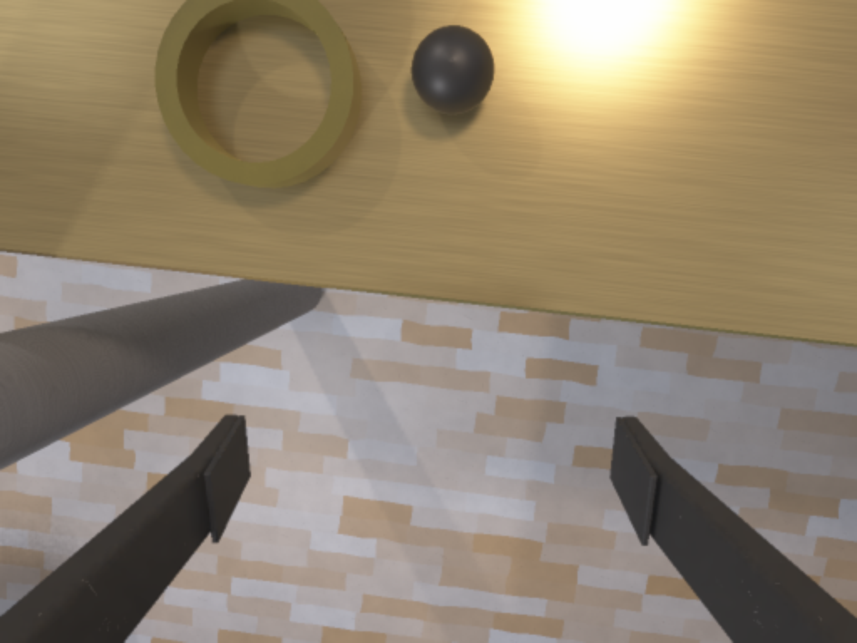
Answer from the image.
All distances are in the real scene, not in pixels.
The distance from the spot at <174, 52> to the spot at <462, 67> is 5.5 in.
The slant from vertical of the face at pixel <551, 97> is 90 degrees.
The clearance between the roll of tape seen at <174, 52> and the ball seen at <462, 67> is 1.1 in.
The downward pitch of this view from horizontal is 81 degrees.
